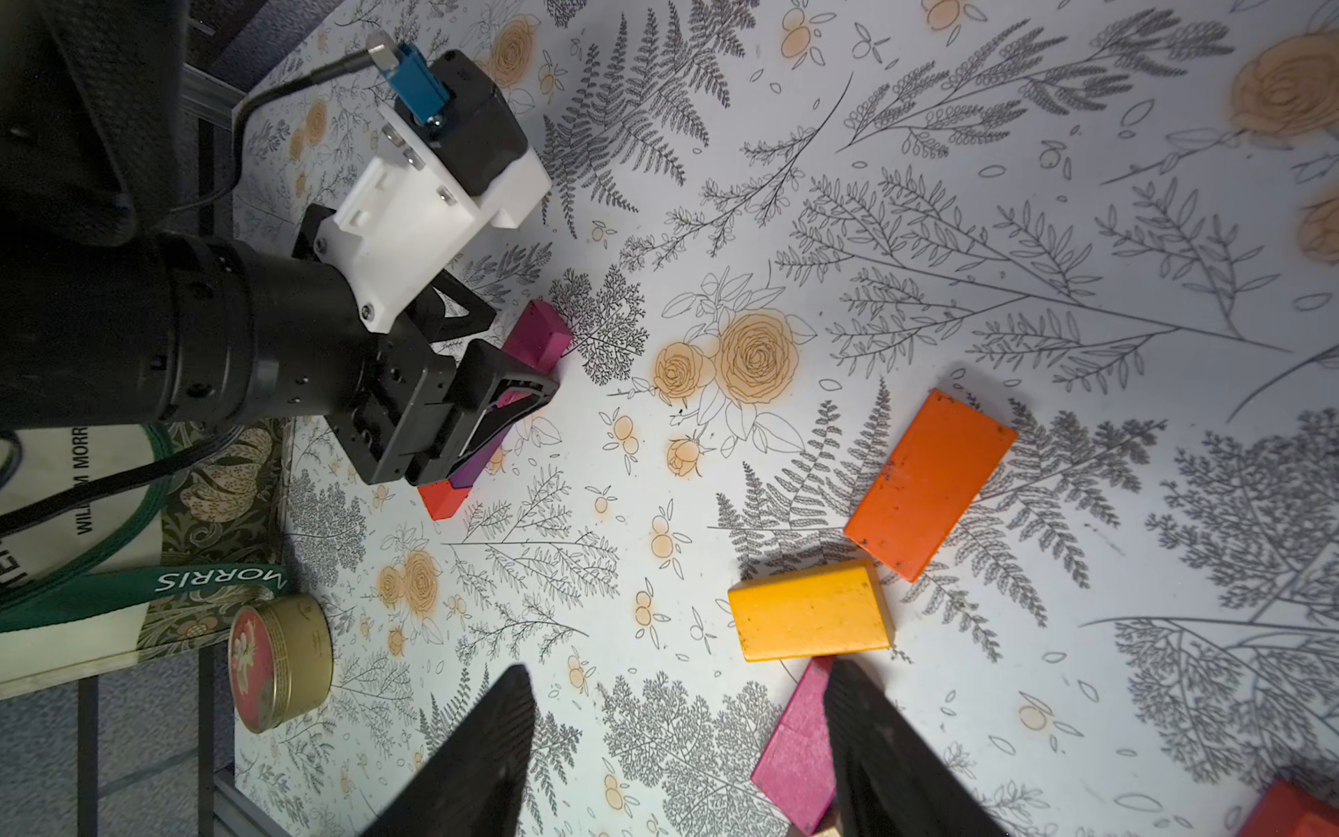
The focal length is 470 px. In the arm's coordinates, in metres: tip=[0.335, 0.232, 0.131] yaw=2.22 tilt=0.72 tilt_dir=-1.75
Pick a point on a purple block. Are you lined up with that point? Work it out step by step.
Purple block: at (541, 335)
Where the gripper would land if lowered vertically: (816, 571)
Error right in the image ≈ -0.148 m
Error up in the image ≈ 0.102 m
Image right, in the arm's axes = (cos(yaw), sin(yaw)) = (cos(2.22), sin(2.22)) = (-0.605, 0.797)
Image up, in the arm's axes = (-sin(yaw), cos(yaw)) = (-0.797, -0.605)
Move = error right × image right + error up × image up = -0.148 × (-0.605, 0.797) + 0.102 × (-0.797, -0.605) = (0.008, -0.180) m
New position = tip + move = (0.335, 0.232) + (0.008, -0.180) = (0.343, 0.052) m
Length of the move = √(0.008² + (-0.180)²) = 0.180 m
Lined up (within 0.02 m)? 0.180 ≥ 0.02, so no
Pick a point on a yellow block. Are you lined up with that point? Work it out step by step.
Yellow block: at (816, 612)
Where the gripper would land if lowered vertically: (816, 571)
Error right in the image ≈ 0.000 m
Error up in the image ≈ -0.015 m
Image right, in the arm's axes = (cos(yaw), sin(yaw)) = (cos(2.22), sin(2.22)) = (-0.605, 0.797)
Image up, in the arm's axes = (-sin(yaw), cos(yaw)) = (-0.797, -0.605)
Move = error right × image right + error up × image up = 0.000 × (-0.605, 0.797) + (-0.015) × (-0.797, -0.605) = (0.012, 0.009) m
New position = tip + move = (0.335, 0.232) + (0.012, 0.009) = (0.347, 0.241) m
Length of the move = √(0.012² + 0.009²) = 0.015 m
Lined up (within 0.02 m)? 0.015 < 0.02, so yes
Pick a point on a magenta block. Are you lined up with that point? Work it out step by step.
Magenta block: at (792, 774)
Where the gripper would land if lowered vertically: (816, 571)
Error right in the image ≈ -0.010 m
Error up in the image ≈ -0.078 m
Image right, in the arm's axes = (cos(yaw), sin(yaw)) = (cos(2.22), sin(2.22)) = (-0.605, 0.797)
Image up, in the arm's axes = (-sin(yaw), cos(yaw)) = (-0.797, -0.605)
Move = error right × image right + error up × image up = -0.010 × (-0.605, 0.797) + (-0.078) × (-0.797, -0.605) = (0.068, 0.039) m
New position = tip + move = (0.335, 0.232) + (0.068, 0.039) = (0.403, 0.271) m
Length of the move = √(0.068² + 0.039²) = 0.078 m
Lined up (within 0.02 m)? 0.078 ≥ 0.02, so no
